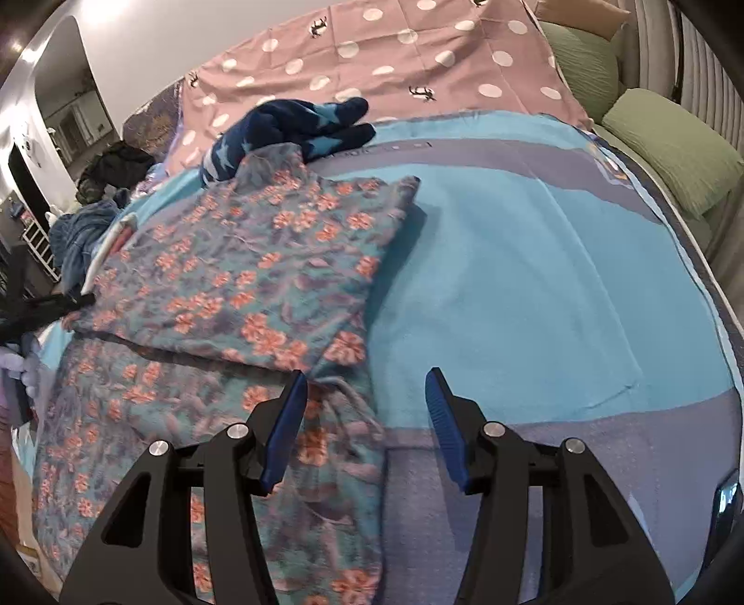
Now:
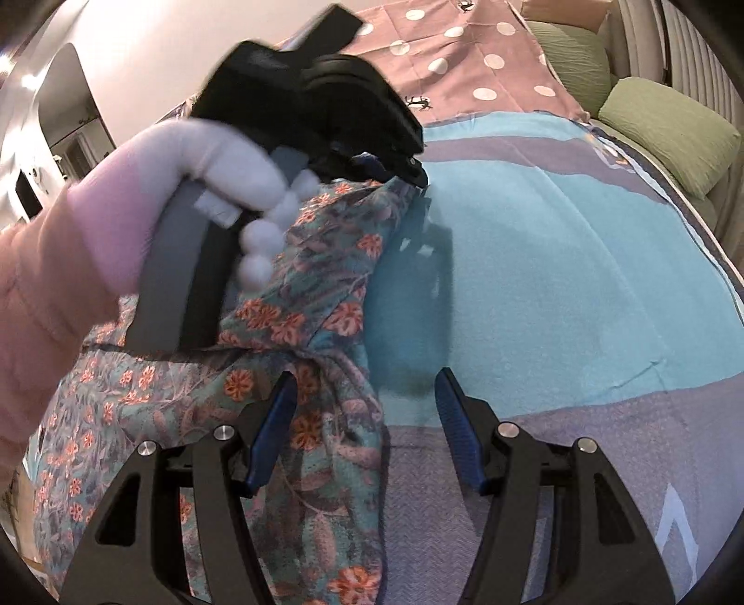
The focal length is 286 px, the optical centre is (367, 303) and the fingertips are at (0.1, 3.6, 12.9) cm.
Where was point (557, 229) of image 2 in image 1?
[551, 247]
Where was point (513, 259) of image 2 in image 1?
[508, 277]
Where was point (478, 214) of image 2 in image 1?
[477, 228]
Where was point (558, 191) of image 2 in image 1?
[557, 206]
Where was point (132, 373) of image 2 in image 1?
[135, 367]
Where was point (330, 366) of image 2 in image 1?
[332, 392]
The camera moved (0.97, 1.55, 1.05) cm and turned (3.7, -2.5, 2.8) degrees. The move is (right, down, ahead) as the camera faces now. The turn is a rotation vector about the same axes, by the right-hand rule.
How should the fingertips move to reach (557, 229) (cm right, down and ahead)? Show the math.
In image 1: (551, 247)
Lens distortion: too large to triangulate
Estimated depth ≈ 16.3 cm
Right of the camera ≈ 13.3 cm
Down from the camera ≈ -5.2 cm
Offset = (right, down, depth) - fingertips = (13.3, -5.2, 16.3) - (0.1, 3.6, 12.9) = (13.2, -8.8, 3.4) cm
Between the fingers? no
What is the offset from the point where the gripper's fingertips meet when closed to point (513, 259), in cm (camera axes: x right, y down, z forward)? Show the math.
In image 1: (508, 277)
Lens distortion: noticeable, but triangulation still works here
Without the rotation = (508, 277) rotated by (-3.7, 2.5, -2.8) degrees = (522, 288)
Parallax in y = 288 - 259 = 29 px
Pixels from centre = 288 - 303 = -15 px
Depth = (focal length × move down - pixels from centre × move ahead) / parallax = (286 × 1.55 - (-15) × 1.05) / 29 = (443.3 - (-15.75)) / 29 = 459.05 / 29 = 15.8 cm
Right of the camera ≈ 8.9 cm
Down from the camera ≈ -2.7 cm
Offset = (right, down, depth) - fingertips = (8.9, -2.7, 15.8) - (0.1, 3.6, 12.9) = (8.8, -6.3, 2.9) cm
Between the fingers? no
